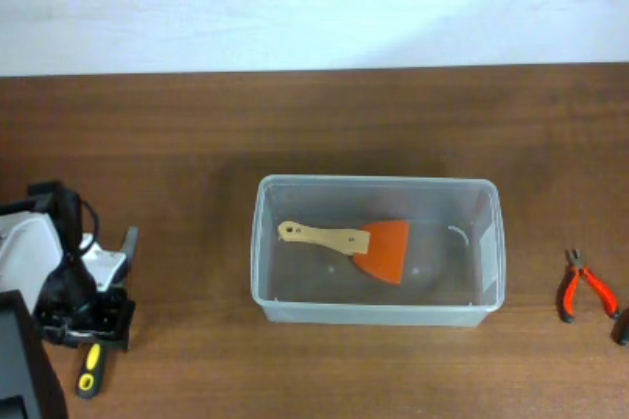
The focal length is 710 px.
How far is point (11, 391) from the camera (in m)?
0.504
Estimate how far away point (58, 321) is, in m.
0.832
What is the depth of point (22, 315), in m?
0.512
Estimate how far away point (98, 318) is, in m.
0.840
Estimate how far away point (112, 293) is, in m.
0.859
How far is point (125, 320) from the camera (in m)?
0.862
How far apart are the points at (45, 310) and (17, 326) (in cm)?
36.2
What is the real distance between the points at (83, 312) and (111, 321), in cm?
3.7
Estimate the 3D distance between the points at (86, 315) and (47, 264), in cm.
17.1
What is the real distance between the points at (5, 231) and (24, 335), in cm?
17.5
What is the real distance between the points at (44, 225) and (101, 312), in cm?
20.2
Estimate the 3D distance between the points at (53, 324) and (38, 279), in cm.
22.4
